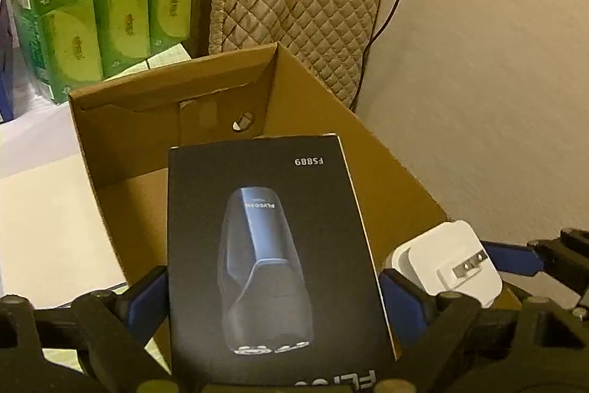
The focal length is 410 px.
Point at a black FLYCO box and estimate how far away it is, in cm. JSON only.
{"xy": [274, 282], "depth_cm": 13.7}
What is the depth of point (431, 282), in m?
0.21
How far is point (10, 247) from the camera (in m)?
0.33
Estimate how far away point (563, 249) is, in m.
0.19
